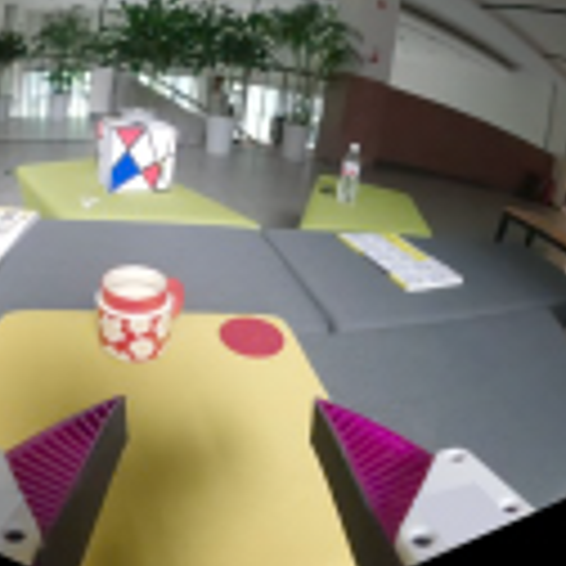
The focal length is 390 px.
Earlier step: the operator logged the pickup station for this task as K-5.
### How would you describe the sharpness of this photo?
Soft and somewhat blurry

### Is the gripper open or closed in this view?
The gripper is open.

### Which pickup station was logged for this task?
The logged pickup station was K-5.

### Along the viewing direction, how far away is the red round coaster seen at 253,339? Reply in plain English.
The depth at the red round coaster seen at 253,339 is 0.539 m.

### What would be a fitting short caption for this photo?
Gripper facing a patterned mug and red disc

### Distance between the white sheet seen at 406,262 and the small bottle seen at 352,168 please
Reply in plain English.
The vector from the white sheet seen at 406,262 to the small bottle seen at 352,168 has a length of 0.589 m.

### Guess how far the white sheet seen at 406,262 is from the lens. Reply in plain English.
From where the picture was taken, the white sheet seen at 406,262 is about 1.015 m away.

